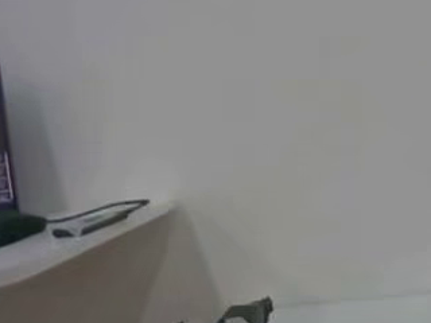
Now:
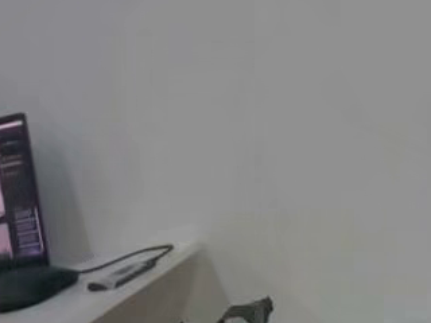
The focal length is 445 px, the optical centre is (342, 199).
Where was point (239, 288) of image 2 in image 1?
[215, 250]
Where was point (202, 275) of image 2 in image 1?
[178, 234]
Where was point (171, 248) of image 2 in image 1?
[146, 203]
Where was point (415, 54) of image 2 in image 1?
[411, 17]
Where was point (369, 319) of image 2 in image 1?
[347, 288]
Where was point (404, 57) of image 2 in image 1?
[399, 19]
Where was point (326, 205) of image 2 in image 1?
[310, 168]
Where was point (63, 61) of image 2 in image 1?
[41, 0]
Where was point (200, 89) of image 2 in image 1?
[184, 40]
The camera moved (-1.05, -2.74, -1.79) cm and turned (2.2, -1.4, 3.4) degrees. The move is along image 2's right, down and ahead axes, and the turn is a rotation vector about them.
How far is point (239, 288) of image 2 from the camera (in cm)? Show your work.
Match in image 1: (215, 250)
Lens distortion: small
With the camera's turn undone = (215, 250) rotated by (-2.2, 1.4, -3.4) degrees = (230, 274)
Parallax in y = 274 - 288 = -14 px
Pixels from centre = 274 - 199 = 75 px
Depth = (focal length × move down - pixels from centre × move ahead) / parallax = (445 × (-2.74) - 75 × (-1.79)) / (-14) = (-1219.3 - (-134.25)) / (-14) = -1085.05 / (-14) = 77.5 cm
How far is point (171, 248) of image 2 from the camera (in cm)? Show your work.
Match in image 1: (146, 203)
Lens distortion: small
With the camera's turn undone = (146, 203) rotated by (-2.2, 1.4, -3.4) degrees = (160, 231)
Parallax in y = 231 - 248 = -17 px
Pixels from centre = 231 - 199 = 32 px
Depth = (focal length × move down - pixels from centre × move ahead) / parallax = (445 × (-2.74) - 32 × (-1.79)) / (-17) = (-1219.3 - (-57.28)) / (-17) = -1162.02 / (-17) = 68.4 cm
